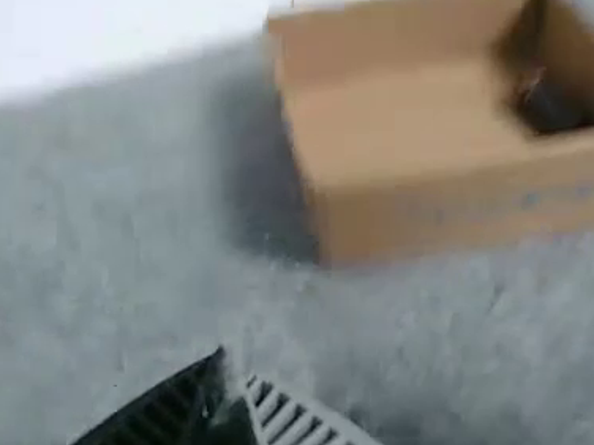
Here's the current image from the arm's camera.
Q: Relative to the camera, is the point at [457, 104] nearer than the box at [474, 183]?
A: no
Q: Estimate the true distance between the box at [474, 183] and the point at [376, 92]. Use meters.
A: 0.134 meters
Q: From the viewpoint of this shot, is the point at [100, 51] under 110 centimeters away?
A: yes
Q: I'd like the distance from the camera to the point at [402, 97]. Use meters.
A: 0.403 meters
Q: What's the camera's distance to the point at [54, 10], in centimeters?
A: 41.9 centimeters
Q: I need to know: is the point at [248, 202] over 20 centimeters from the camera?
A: yes
